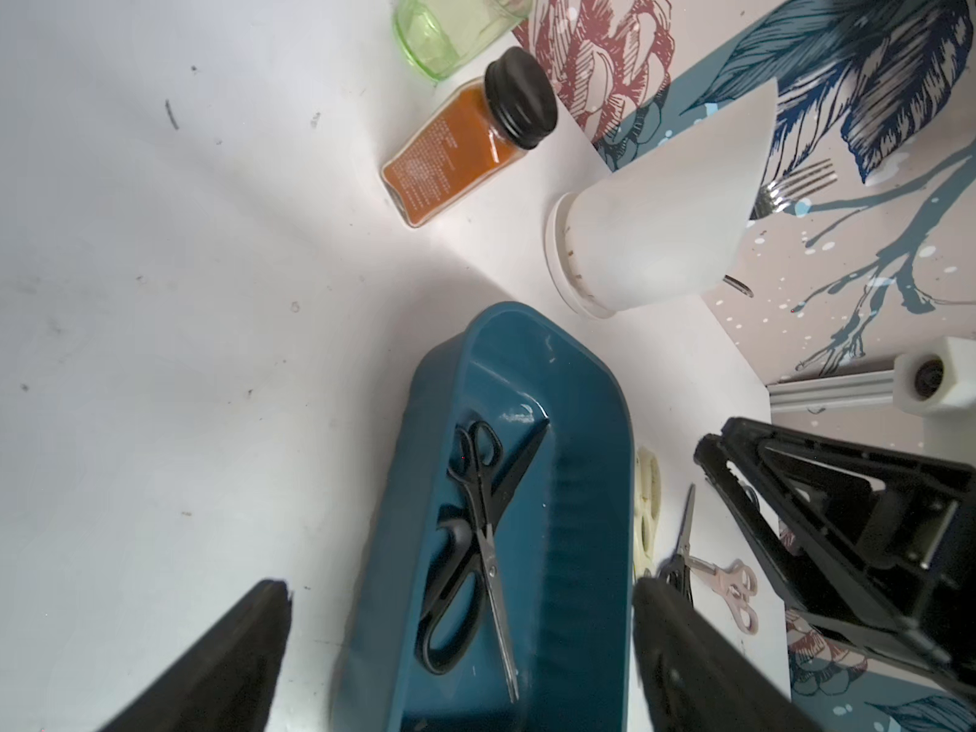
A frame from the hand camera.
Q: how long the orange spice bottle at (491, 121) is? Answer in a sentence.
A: My estimate is 11.0 cm.
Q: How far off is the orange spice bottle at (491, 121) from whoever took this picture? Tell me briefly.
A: About 21.0 cm from the camera.
